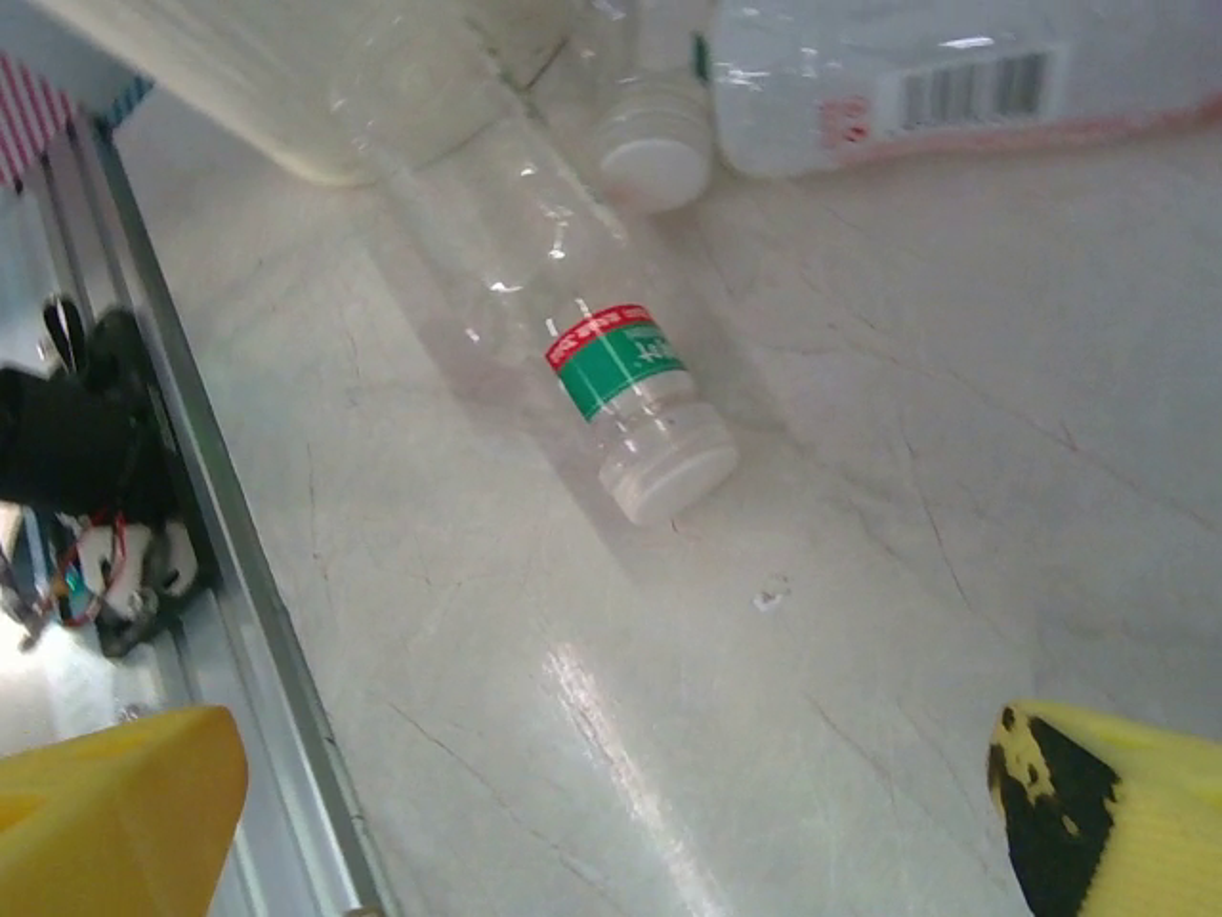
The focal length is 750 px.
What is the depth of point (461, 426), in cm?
29.5
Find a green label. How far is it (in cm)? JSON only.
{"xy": [617, 348], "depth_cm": 22.1}
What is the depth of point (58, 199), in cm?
50.6
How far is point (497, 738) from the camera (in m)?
0.251
